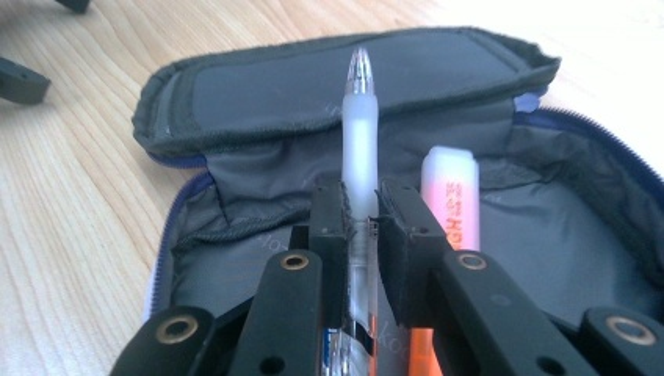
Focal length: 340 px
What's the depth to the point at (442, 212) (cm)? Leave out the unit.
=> 14.4
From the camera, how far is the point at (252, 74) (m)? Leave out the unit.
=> 0.198
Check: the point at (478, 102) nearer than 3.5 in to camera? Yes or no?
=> no
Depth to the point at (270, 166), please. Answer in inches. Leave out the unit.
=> 6.4
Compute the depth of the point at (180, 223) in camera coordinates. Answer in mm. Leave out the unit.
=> 141
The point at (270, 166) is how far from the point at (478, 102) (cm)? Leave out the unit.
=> 10.6
